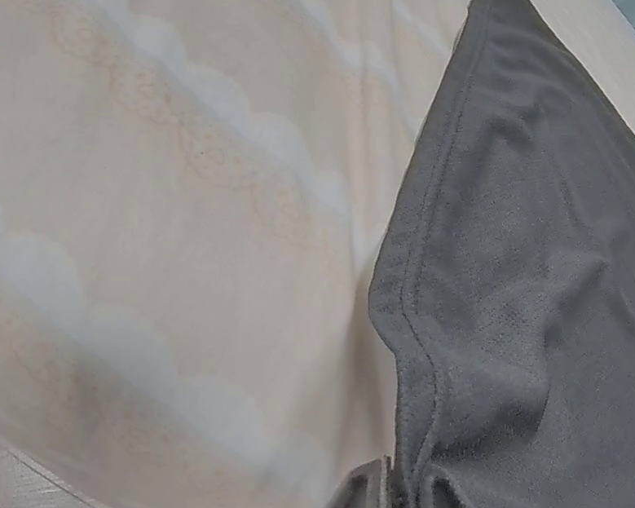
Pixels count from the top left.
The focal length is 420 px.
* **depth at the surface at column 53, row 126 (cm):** 10.7
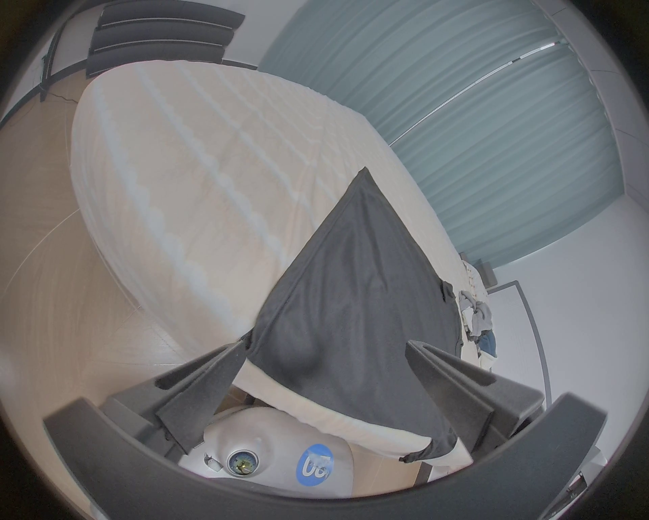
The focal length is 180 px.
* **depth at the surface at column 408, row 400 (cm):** 20.4
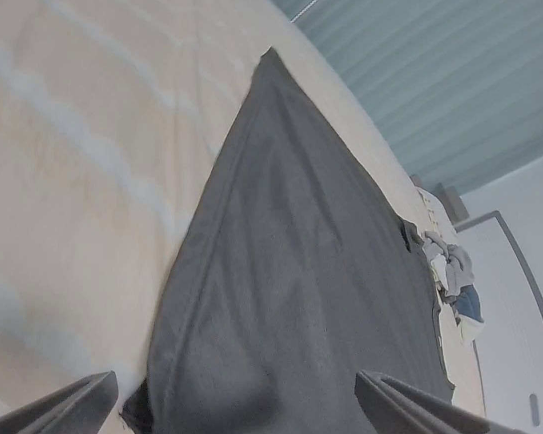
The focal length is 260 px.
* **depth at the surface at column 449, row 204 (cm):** 179.9
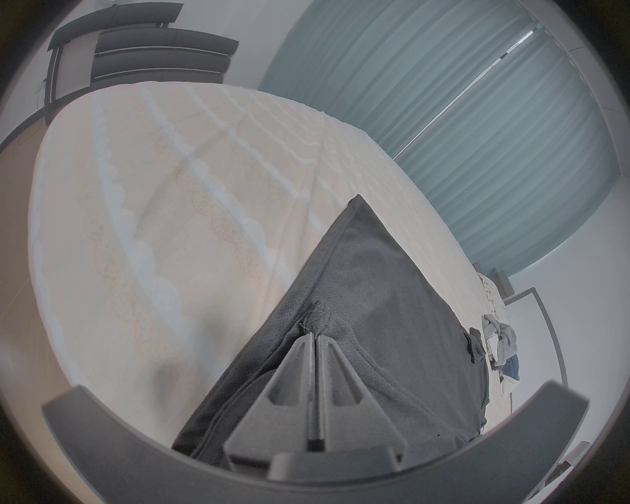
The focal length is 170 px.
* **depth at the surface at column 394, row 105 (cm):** 102.4
